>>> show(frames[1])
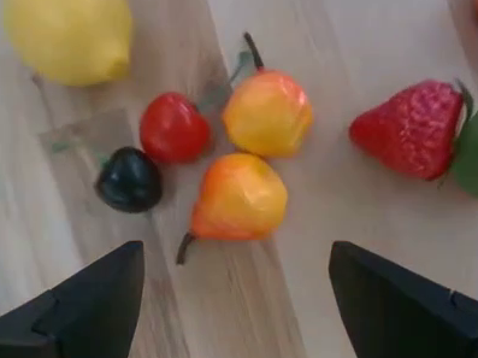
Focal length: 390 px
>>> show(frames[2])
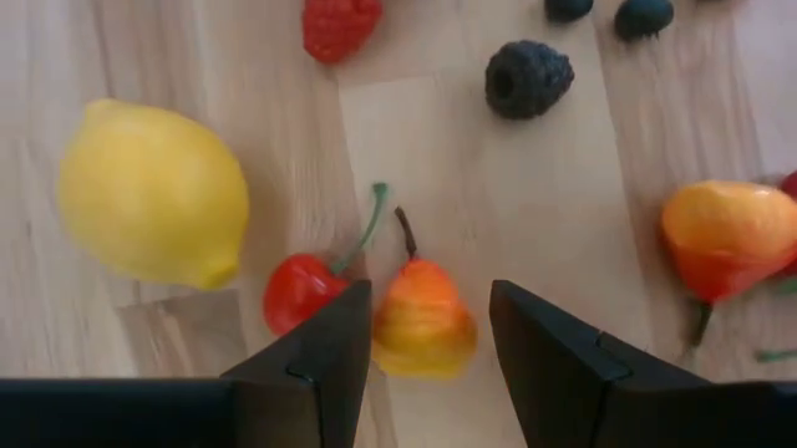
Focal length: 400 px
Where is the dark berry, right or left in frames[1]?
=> left
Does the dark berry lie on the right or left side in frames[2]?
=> right
